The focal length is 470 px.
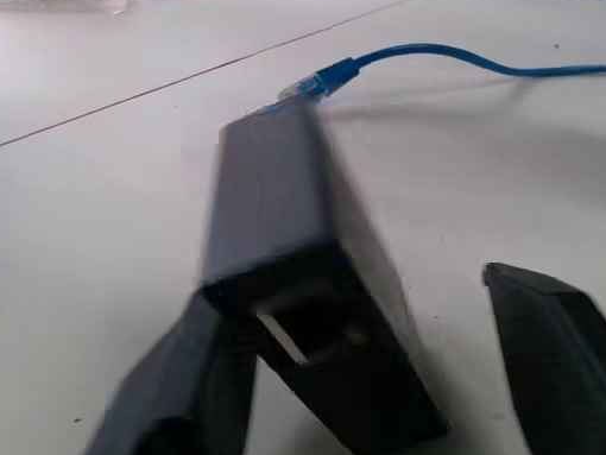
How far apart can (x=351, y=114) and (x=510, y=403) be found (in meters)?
0.153

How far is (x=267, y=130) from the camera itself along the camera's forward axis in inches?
3.64

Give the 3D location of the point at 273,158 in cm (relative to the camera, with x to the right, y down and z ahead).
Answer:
(-0.5, -1.2, 8.3)

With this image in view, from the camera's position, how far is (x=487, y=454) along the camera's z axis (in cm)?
8.8

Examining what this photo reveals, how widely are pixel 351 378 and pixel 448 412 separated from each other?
3.0cm

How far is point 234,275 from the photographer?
0.061 meters

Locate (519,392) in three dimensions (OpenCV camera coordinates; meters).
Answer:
(0.041, 0.031, 0.085)

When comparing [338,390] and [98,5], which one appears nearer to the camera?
[338,390]

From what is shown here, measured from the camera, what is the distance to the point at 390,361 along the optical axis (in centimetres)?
7.9

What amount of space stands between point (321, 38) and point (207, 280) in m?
0.287

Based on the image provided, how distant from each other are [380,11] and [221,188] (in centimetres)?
36.0

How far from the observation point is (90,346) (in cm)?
11.1

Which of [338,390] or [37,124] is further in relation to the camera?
[37,124]

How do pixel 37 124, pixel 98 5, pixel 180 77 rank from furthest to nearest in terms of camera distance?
pixel 98 5
pixel 180 77
pixel 37 124

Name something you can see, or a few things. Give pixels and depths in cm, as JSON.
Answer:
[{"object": "box", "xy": [308, 298], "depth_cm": 6.7}]

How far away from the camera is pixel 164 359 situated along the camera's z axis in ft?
0.227

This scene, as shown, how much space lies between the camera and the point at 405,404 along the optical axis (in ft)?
0.294

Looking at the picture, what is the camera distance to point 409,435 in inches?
3.44
